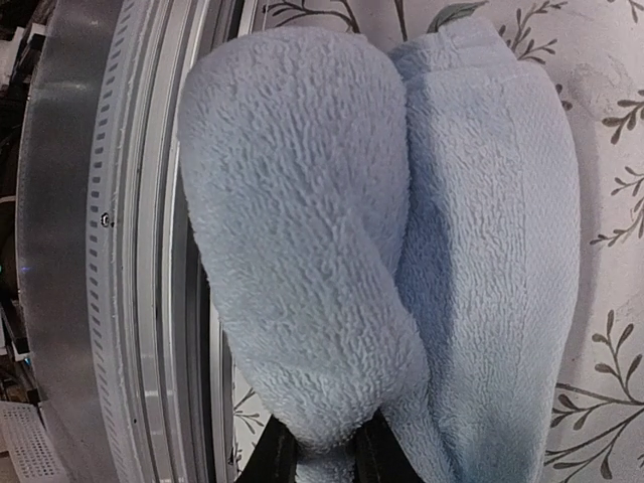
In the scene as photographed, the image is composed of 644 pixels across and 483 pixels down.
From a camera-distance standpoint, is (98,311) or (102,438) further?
(102,438)

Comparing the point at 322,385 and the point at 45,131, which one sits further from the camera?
the point at 45,131

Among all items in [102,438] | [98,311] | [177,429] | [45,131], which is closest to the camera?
[177,429]

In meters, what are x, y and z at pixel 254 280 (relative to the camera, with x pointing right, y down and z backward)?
(-0.015, 0.009, -0.070)

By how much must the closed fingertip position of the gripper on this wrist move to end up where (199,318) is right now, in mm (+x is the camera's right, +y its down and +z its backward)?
(-73, -7, -92)

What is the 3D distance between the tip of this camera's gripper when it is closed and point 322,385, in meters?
0.031

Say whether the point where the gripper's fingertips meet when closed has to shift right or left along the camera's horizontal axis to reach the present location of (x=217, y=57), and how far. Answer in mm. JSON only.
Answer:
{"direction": "left", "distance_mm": 24}

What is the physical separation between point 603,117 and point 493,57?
38mm

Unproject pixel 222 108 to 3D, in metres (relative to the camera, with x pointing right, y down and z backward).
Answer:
(-0.020, -0.027, -0.064)

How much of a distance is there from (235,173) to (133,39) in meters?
0.216

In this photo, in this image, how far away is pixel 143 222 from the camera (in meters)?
0.183

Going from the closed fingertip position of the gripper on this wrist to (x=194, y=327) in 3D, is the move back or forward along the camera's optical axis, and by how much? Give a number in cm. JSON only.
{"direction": "forward", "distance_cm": 9.1}

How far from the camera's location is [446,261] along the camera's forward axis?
0.272ft

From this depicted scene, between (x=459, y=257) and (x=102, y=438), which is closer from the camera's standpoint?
(x=459, y=257)

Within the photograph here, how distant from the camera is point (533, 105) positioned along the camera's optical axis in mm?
71

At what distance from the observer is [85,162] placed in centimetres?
23.0

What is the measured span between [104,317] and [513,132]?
271 mm

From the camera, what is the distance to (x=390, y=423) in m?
0.077

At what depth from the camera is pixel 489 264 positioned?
0.255ft

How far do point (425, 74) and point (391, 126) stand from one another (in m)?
0.022

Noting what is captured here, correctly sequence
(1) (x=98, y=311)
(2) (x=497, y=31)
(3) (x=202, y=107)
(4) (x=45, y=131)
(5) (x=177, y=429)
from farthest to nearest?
(4) (x=45, y=131) → (1) (x=98, y=311) → (5) (x=177, y=429) → (2) (x=497, y=31) → (3) (x=202, y=107)

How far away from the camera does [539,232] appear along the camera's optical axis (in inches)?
2.86

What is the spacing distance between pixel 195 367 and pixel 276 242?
0.156 metres

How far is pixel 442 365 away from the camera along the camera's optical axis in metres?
0.085

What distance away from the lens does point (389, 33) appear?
104 millimetres

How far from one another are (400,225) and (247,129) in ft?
0.138

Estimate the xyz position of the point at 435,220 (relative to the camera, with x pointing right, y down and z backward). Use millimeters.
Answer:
(28, -5, -84)
